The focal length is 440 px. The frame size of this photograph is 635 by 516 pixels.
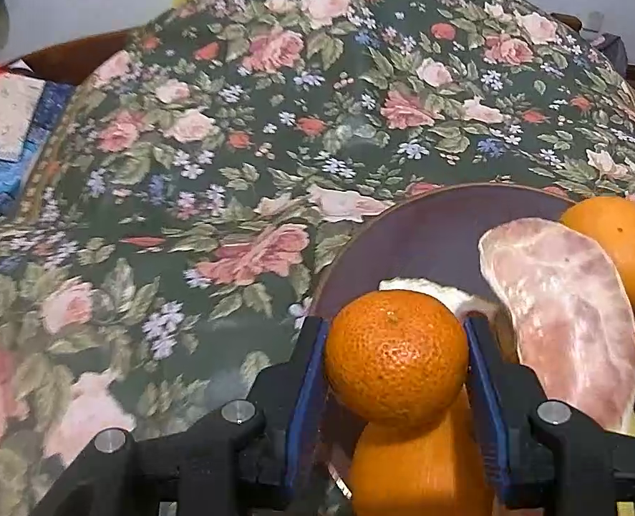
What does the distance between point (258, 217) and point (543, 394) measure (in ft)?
0.76

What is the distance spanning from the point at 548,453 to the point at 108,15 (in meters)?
1.51

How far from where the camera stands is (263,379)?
95 mm

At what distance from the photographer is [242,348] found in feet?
0.60

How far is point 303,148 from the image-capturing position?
34.1 cm

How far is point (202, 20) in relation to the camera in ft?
1.43

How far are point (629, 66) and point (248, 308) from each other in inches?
79.50

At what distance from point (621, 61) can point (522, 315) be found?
150.2 centimetres

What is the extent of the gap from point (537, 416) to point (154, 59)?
1.610ft

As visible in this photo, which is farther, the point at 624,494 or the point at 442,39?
the point at 442,39

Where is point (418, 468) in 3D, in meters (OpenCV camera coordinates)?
(0.025, 0.059, 0.110)

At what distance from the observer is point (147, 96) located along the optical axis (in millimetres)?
382

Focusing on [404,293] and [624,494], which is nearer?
[624,494]

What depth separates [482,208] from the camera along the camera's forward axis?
0.21m

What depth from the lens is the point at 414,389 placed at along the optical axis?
0.10 metres

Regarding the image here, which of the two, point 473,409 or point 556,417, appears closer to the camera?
point 556,417

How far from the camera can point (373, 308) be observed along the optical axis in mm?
109

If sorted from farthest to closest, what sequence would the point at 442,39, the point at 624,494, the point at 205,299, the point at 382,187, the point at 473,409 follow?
the point at 442,39 → the point at 382,187 → the point at 205,299 → the point at 473,409 → the point at 624,494

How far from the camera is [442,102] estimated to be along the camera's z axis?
37.3 centimetres

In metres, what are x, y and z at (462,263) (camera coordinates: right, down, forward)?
(0.069, 0.003, 0.204)

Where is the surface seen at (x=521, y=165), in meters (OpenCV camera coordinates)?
(0.141, -0.063, 0.277)

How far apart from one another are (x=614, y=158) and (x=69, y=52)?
0.84m

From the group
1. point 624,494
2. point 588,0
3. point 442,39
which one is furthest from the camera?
point 588,0
